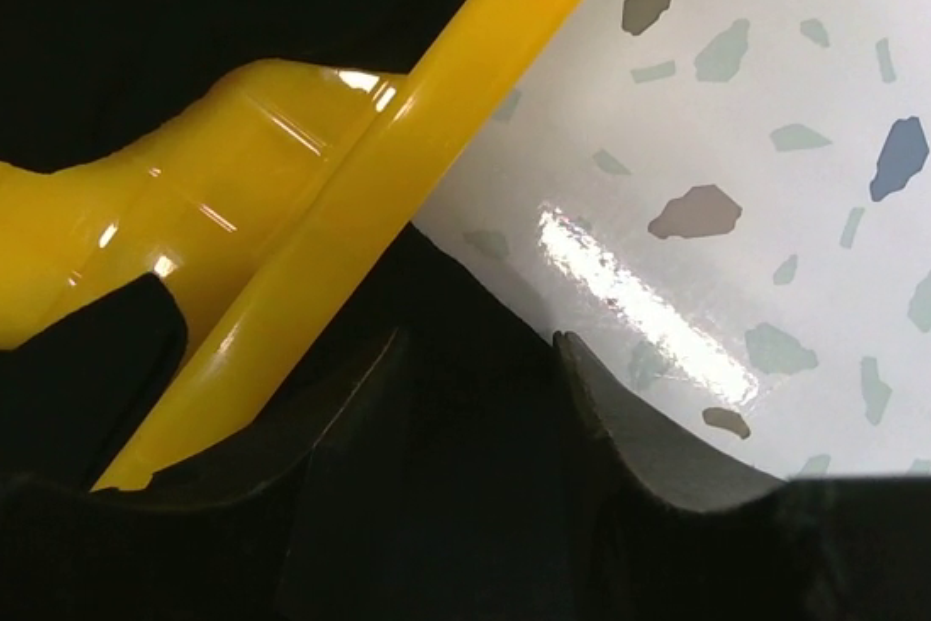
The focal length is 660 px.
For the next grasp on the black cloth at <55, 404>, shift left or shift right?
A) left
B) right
A
